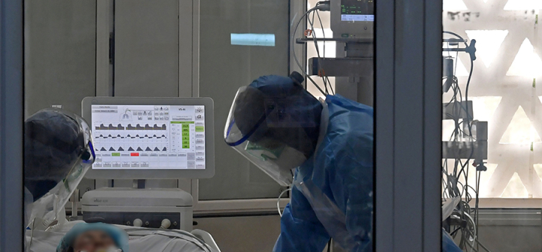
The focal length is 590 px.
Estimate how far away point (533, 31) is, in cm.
135.5
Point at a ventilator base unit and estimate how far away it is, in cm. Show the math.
Pixel: (139, 207)
Edge pixels: (81, 203), (191, 211)
Apparent size = sqrt((191 - 81)^2 + (211 - 203)^2) = 110 px
Actual size: about 34.5 cm
Depth = focal length * actual size / apparent size = 590 * 34.5 / 110 = 185.0 cm
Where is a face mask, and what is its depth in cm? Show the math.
Pixel: (277, 156)
Edge pixels: (245, 149), (304, 161)
Apparent size = sqrt((304 - 245)^2 + (161 - 149)^2) = 60 px
Actual size: about 16.6 cm
Depth = focal length * actual size / apparent size = 590 * 16.6 / 60 = 163.2 cm
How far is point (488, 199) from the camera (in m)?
1.346
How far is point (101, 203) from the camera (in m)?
1.852
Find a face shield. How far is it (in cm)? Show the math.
Pixel: (53, 164)
Edge pixels: (41, 229), (64, 111)
Apparent size = sqrt((64 - 41)^2 + (229 - 111)^2) = 120 px
Actual size: about 31.5 cm
Depth = focal length * actual size / apparent size = 590 * 31.5 / 120 = 154.9 cm
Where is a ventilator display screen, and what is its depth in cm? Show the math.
Pixel: (149, 136)
Edge pixels: (93, 135), (205, 138)
Apparent size = sqrt((205 - 93)^2 + (138 - 135)^2) = 112 px
Actual size: about 36.3 cm
Depth = focal length * actual size / apparent size = 590 * 36.3 / 112 = 191.2 cm
